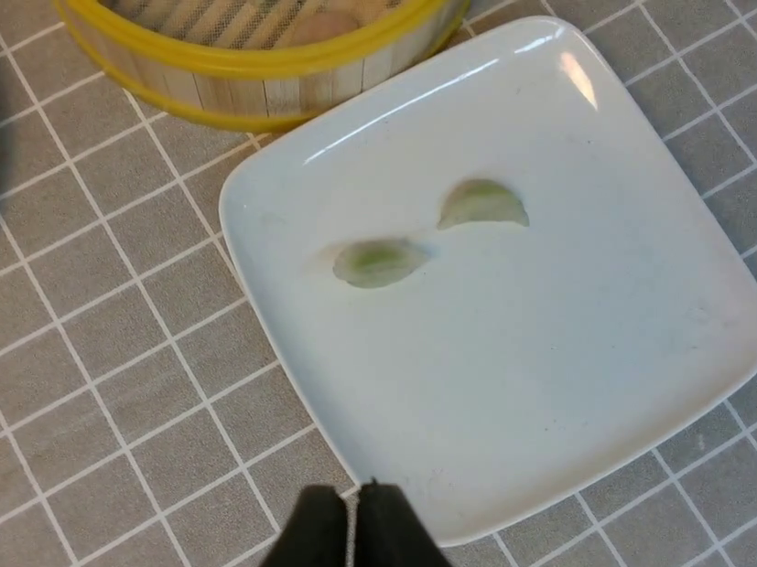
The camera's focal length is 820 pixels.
- For a 0.5m opening, is the plate at pixel 496,376 narrow enough? Write 1 for yes and 0 for no.
- 1
- depth of the basket at pixel 227,74
- 0.407m
